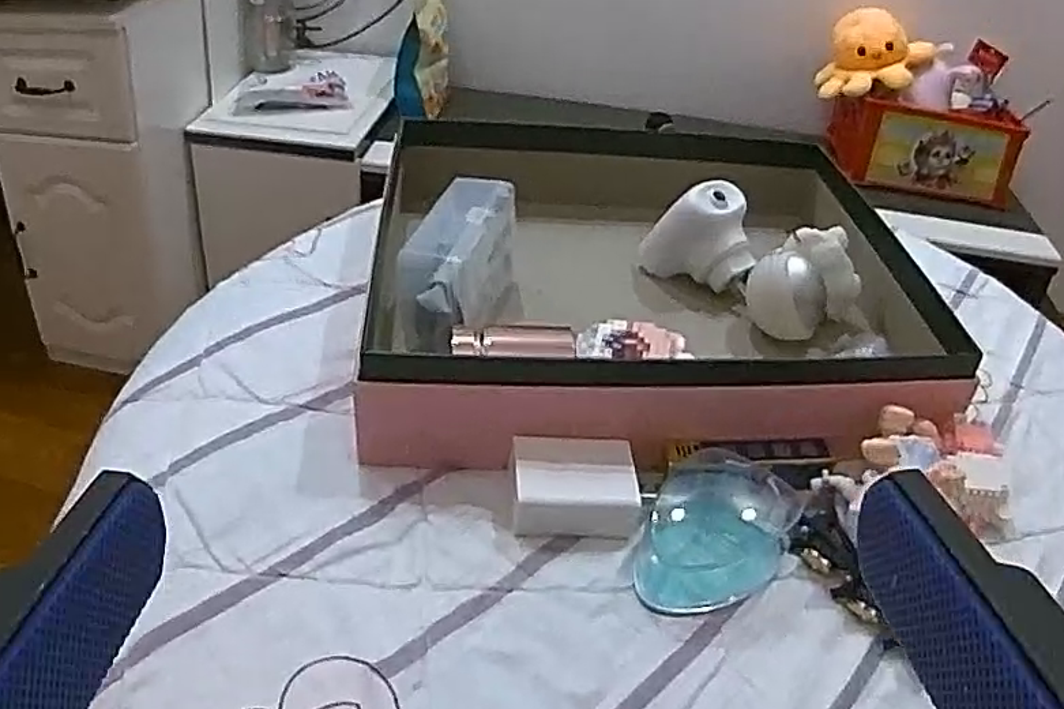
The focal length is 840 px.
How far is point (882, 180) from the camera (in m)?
1.34
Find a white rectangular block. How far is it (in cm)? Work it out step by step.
Pixel: (572, 484)
Opposite edges: (514, 485), (640, 491)
Apparent size = √((640 - 514)² + (491 - 485)²) = 126 px
Physical size ≈ 5.0 cm
Depth = focal length × physical size / apparent size = 840 × 5.0 / 126 = 33.3 cm
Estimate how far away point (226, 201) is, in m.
1.35
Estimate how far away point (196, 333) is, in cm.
41.1
